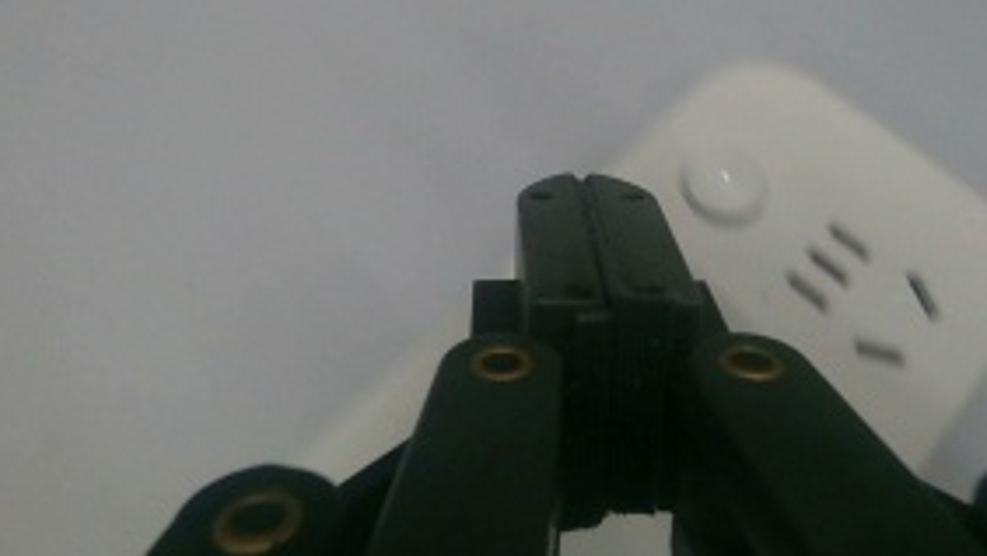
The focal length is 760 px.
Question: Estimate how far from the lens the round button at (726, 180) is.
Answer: 13.3 centimetres.

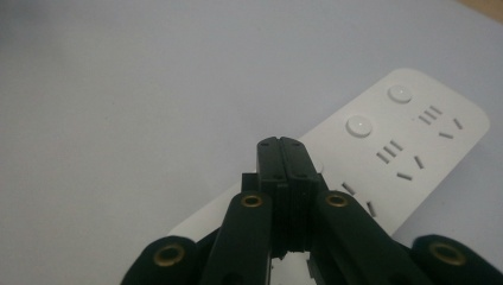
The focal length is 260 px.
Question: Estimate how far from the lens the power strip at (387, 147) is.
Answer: 14.5 centimetres.

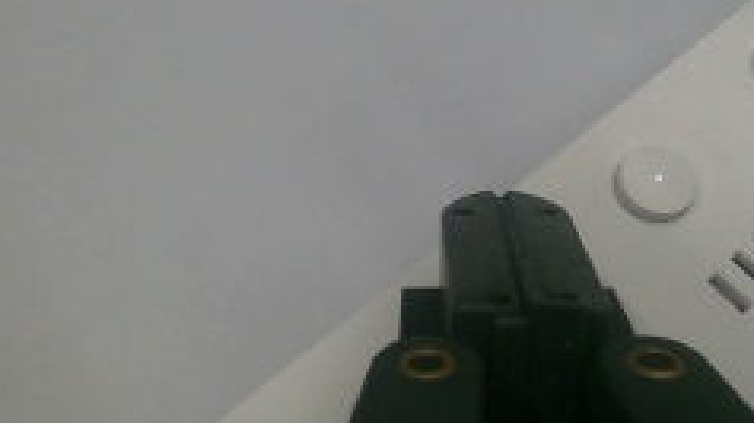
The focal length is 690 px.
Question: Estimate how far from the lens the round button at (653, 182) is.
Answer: 12.4 centimetres.

